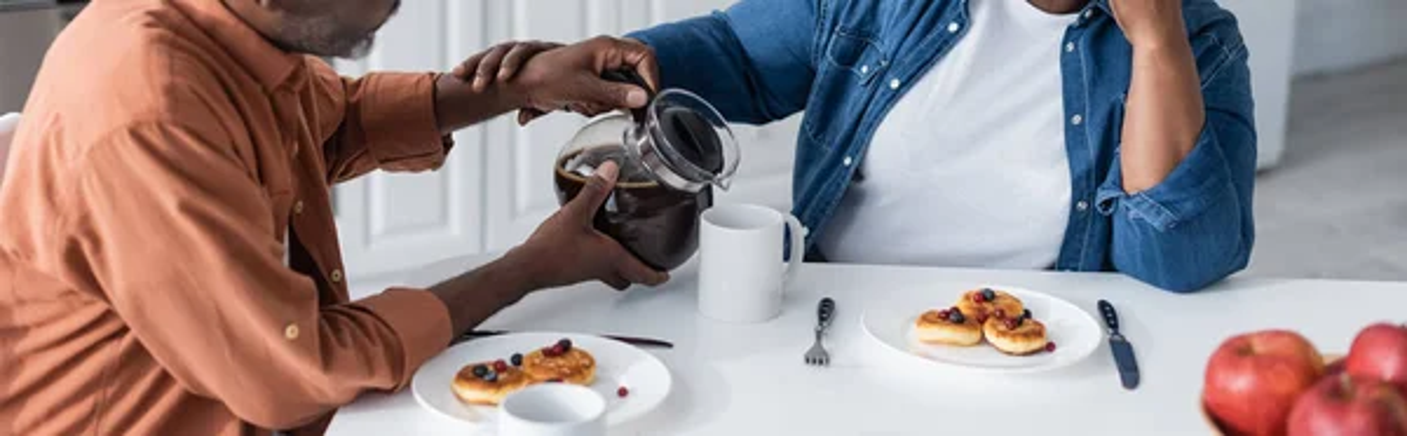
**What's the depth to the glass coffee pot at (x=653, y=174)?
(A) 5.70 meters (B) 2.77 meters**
(B) 2.77 meters

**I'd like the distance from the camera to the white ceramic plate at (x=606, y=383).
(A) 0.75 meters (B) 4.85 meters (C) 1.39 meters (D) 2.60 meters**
(D) 2.60 meters

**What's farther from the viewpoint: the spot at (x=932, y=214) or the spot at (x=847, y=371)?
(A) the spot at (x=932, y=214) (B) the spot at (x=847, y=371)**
(A) the spot at (x=932, y=214)

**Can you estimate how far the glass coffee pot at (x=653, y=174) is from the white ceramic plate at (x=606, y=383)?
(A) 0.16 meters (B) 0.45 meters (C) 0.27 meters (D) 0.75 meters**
(C) 0.27 meters

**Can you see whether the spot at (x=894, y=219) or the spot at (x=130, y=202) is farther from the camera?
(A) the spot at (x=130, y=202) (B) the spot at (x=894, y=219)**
(B) the spot at (x=894, y=219)

